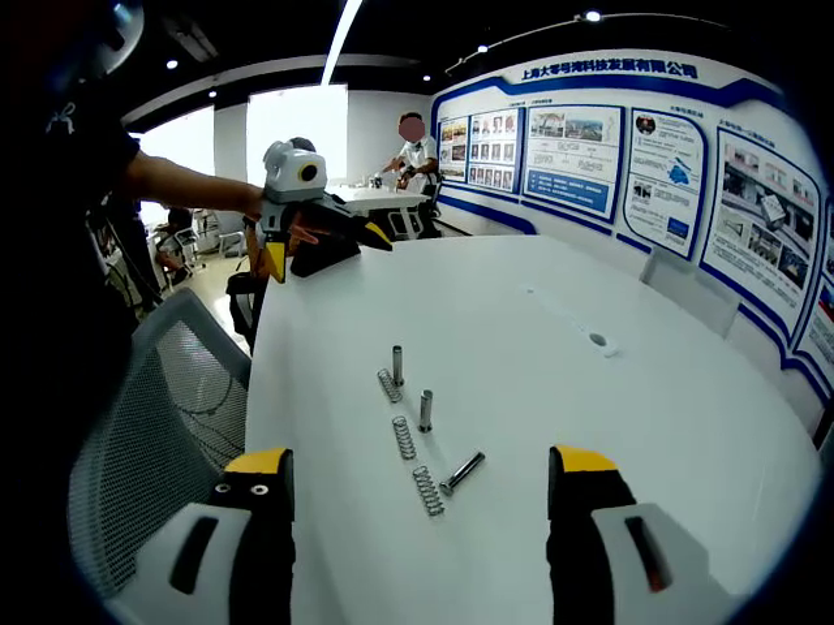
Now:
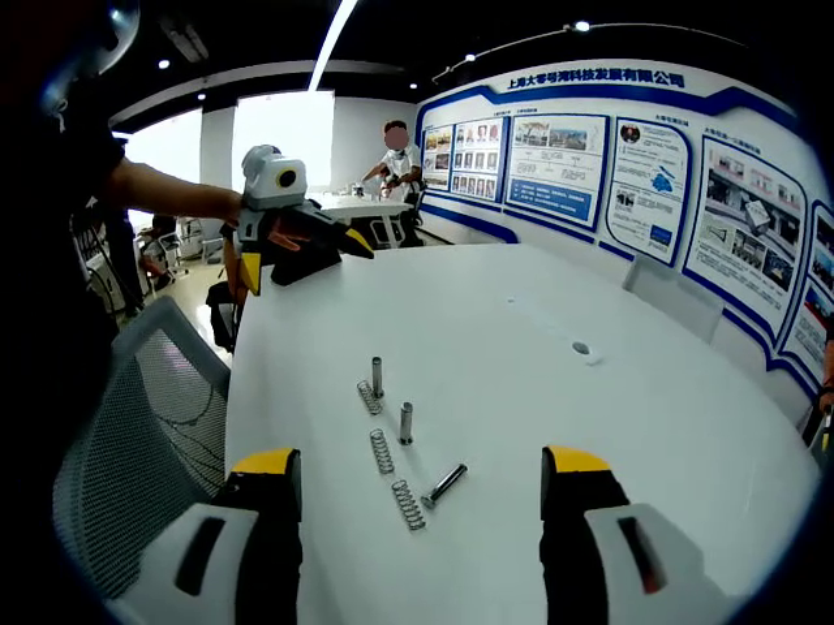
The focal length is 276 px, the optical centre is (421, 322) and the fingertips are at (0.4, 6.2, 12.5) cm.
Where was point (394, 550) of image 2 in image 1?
[412, 537]
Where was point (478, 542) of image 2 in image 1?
[494, 530]
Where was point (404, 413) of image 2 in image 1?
[424, 401]
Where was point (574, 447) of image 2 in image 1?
[581, 446]
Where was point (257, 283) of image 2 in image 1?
[282, 270]
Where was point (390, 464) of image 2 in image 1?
[412, 450]
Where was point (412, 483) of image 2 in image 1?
[432, 470]
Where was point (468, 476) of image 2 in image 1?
[485, 465]
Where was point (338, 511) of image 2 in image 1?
[358, 497]
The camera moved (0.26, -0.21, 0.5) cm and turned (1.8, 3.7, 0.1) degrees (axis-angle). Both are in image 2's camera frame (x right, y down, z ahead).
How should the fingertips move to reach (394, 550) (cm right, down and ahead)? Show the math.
Match in image 1: (412, 537)
Lens distortion: too large to triangulate
Depth by eye ≈ 17.7 cm
Right of the camera ≈ -2.4 cm
Down from the camera ≈ 19.7 cm
From the fingertips = (right, down, depth) − fingertips = (-2.4, 19.7, 17.7) − (0.4, 6.2, 12.5) = (-2.8, 13.5, 5.2) cm
Between the fingers? no
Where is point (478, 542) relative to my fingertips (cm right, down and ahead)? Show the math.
Match in image 1: (494, 530)
Lens distortion: too large to triangulate
Depth by eye ≈ 18.5 cm
Right of the camera ≈ 5.1 cm
Down from the camera ≈ 19.7 cm
From the fingertips = (right, down, depth) − fingertips = (5.1, 19.7, 18.5) − (0.4, 6.2, 12.5) = (4.7, 13.5, 6.0) cm
Between the fingers? no
